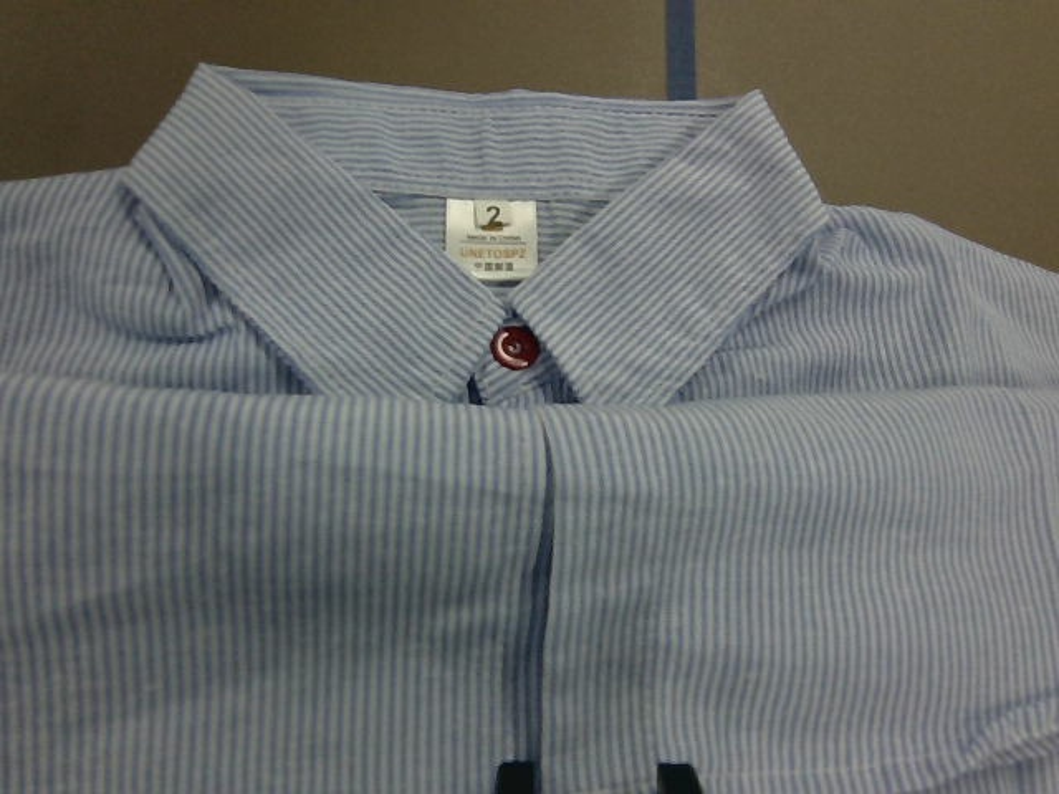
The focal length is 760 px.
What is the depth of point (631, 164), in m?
0.227
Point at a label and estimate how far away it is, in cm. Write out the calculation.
Location: (490, 232)
Endpoints: (445, 240), (536, 240)
Size in the image = 536 - 445 = 91 px
True size ≈ 2.5 cm
Depth = focal length * true size / size in the image = 760 * 2.5 / 91 = 20.9 cm
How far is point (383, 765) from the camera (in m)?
0.156
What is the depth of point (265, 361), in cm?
19.0
